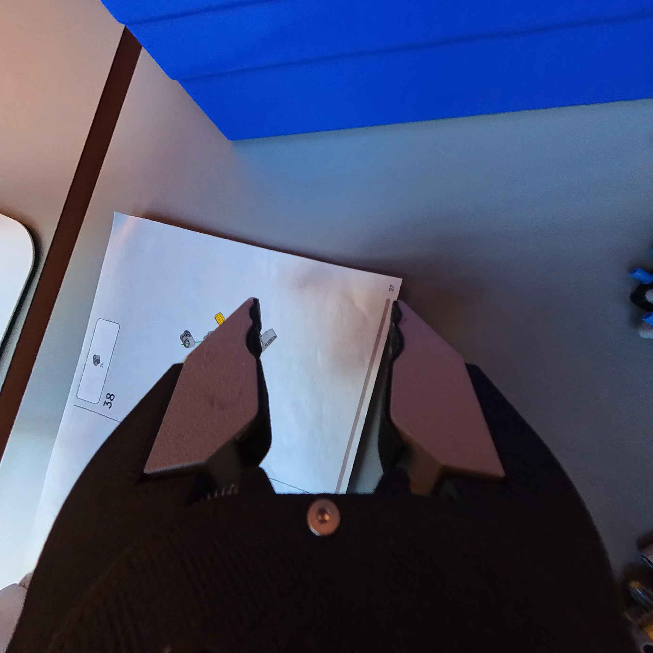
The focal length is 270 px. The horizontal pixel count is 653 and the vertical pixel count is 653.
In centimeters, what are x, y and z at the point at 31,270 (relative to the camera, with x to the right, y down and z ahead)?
(-21.7, -4.1, 20.2)

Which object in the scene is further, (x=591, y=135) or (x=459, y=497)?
(x=591, y=135)

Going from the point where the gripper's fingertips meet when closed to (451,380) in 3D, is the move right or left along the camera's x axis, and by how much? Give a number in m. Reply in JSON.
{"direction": "right", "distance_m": 0.039}

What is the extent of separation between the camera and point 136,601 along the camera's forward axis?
4.1 centimetres

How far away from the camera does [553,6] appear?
10.3 centimetres

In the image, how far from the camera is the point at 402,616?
4.0 centimetres

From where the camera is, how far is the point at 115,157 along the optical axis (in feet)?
0.646

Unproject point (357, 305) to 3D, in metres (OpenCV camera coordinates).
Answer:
(0.018, -0.013, 0.163)

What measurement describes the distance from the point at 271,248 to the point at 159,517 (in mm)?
151

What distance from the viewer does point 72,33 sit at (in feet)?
0.683

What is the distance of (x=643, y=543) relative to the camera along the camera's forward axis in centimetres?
13.9

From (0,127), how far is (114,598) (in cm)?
34.2

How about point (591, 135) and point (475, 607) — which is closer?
point (475, 607)

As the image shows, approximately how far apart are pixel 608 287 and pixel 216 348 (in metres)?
0.200

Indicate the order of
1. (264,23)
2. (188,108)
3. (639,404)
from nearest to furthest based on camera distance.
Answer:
1. (264,23)
2. (639,404)
3. (188,108)

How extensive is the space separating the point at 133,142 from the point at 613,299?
31.8 centimetres

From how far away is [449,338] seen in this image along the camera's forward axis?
15.9 cm

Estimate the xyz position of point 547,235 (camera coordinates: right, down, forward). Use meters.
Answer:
(0.124, -0.051, 0.154)

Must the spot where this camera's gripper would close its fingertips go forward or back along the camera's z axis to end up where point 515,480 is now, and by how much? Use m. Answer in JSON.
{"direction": "back", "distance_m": 0.093}

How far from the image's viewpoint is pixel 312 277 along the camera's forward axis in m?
0.168

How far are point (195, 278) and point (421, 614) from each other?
0.606ft

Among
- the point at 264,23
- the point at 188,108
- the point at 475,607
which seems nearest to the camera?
the point at 475,607

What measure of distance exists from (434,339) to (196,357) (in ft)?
0.277

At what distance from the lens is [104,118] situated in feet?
0.657

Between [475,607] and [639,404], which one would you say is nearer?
[475,607]

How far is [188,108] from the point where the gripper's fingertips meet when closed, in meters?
0.171

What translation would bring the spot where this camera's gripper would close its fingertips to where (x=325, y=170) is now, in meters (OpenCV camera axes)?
(0.000, -0.085, 0.022)
